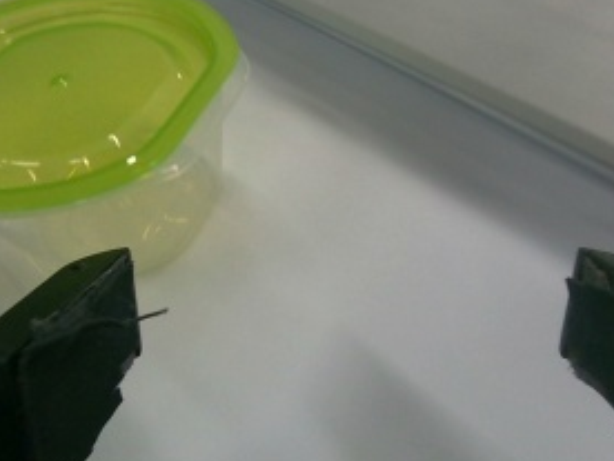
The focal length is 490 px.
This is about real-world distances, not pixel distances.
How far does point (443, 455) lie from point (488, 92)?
0.479 ft

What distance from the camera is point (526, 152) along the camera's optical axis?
200 millimetres

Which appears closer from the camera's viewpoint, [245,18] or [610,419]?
[610,419]

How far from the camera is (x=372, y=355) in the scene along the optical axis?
0.15 metres

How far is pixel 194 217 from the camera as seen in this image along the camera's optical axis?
19.1cm

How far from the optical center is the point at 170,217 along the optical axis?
19.2cm

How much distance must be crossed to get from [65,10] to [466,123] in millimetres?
161

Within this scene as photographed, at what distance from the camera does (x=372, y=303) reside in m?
0.16

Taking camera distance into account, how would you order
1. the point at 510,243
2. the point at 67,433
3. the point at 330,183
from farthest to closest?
the point at 330,183
the point at 510,243
the point at 67,433

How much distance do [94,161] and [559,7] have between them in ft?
0.75

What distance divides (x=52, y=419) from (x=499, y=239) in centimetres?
15.5

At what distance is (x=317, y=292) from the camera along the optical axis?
0.17m

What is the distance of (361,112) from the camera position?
8.68 inches

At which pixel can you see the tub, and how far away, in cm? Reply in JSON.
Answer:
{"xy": [47, 119], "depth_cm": 13.9}

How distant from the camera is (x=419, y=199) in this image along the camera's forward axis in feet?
0.62

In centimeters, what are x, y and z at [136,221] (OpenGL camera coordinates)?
(-6.7, 0.3, -19.2)

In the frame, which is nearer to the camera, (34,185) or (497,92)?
(34,185)

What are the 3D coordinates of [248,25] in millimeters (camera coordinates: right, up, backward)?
(-32, 112, -267)
